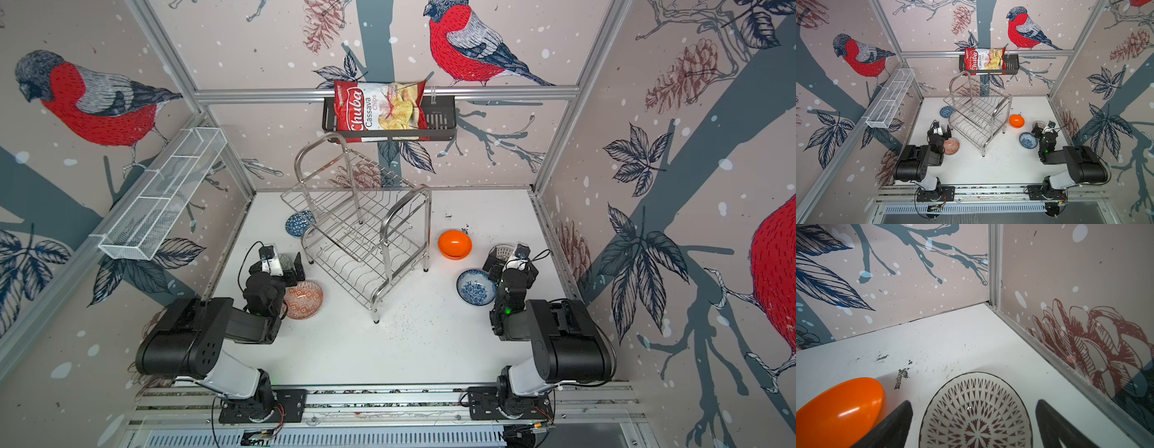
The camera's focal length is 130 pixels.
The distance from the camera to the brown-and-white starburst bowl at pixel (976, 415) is 176 mm.
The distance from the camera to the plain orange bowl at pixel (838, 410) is 176 mm.
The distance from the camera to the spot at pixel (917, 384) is 239 mm.
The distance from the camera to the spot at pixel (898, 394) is 227 mm.
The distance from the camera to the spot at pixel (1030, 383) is 223 mm.
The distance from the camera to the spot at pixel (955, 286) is 471 mm.
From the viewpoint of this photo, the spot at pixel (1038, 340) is 373 mm away.
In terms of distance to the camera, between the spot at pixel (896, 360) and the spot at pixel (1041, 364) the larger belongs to the spot at pixel (896, 360).
